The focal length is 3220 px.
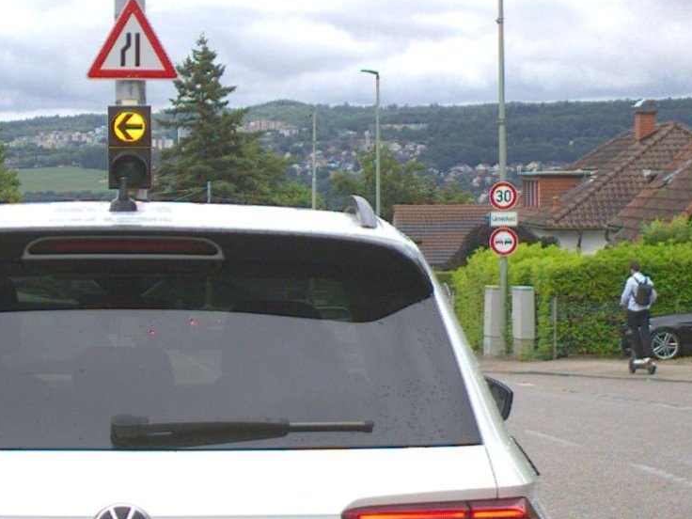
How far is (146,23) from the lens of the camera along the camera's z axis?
28.6m

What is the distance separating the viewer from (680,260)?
213 ft

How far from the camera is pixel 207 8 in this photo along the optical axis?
28642 mm

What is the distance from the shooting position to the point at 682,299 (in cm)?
5723

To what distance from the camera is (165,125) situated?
2841 centimetres
